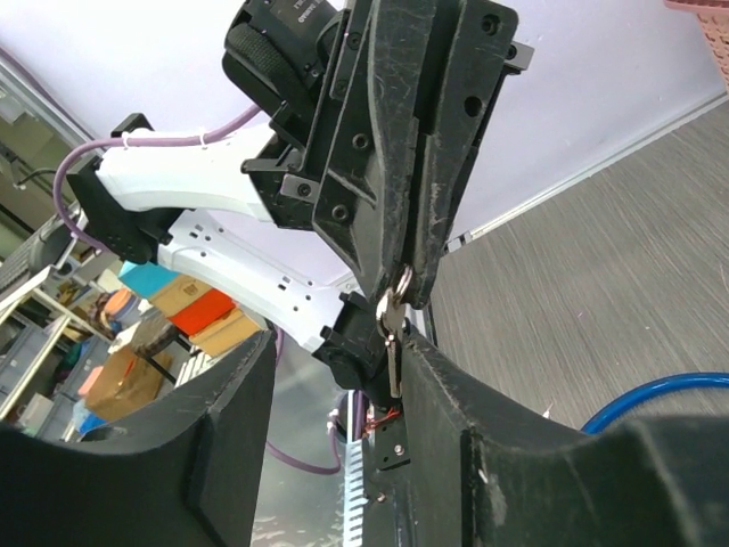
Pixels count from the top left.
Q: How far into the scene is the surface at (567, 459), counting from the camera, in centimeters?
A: 4.3
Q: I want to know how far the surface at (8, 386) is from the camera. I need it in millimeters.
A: 3465
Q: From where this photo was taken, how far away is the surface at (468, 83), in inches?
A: 7.0
